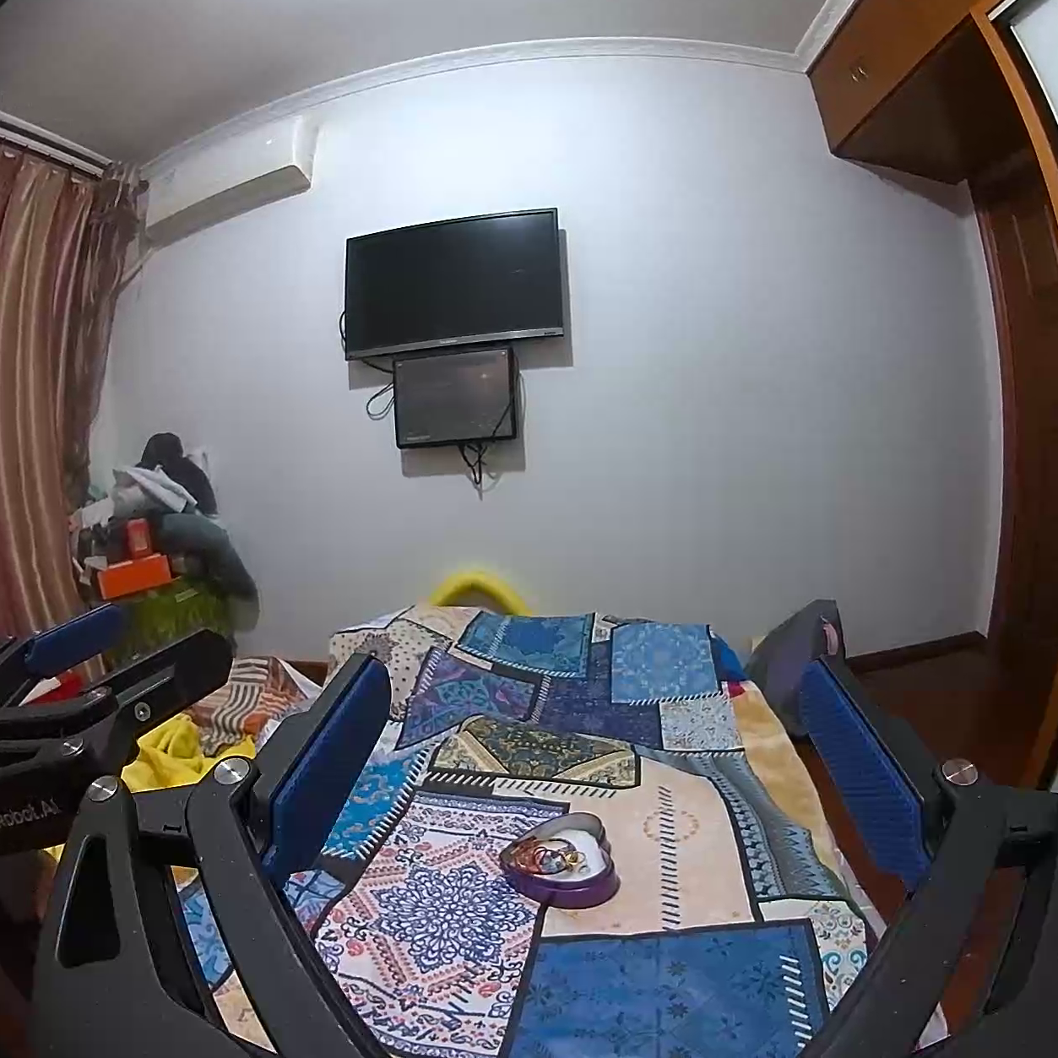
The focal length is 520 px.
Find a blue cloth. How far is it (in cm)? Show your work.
Position in the image: (655, 660)
Opposite edges: (611, 665), (713, 657)
Apparent size = √((713 - 611)² + (665 - 657)²) = 102 px
Real size ≈ 19.1 cm
Distance from the camera = focal length · real size / apparent size = 520 · 19.1 / 102 = 97.4 cm
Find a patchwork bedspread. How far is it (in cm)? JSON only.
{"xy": [735, 930], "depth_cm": 28.4}
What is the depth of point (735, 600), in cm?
175.5
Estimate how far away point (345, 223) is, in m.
1.510
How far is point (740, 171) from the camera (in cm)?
150.4
